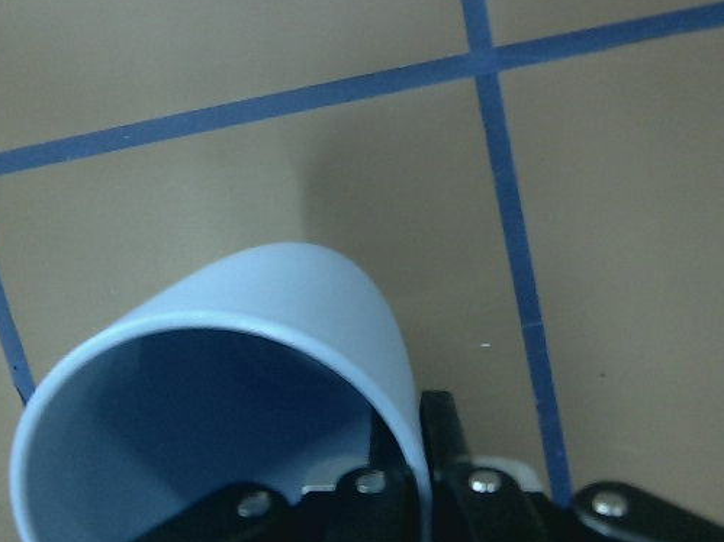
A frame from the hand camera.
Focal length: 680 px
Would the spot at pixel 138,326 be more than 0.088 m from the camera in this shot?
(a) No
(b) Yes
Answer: (b)
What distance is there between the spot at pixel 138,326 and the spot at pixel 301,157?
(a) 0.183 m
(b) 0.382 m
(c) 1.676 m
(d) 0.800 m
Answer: (a)
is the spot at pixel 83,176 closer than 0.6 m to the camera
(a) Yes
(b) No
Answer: (a)
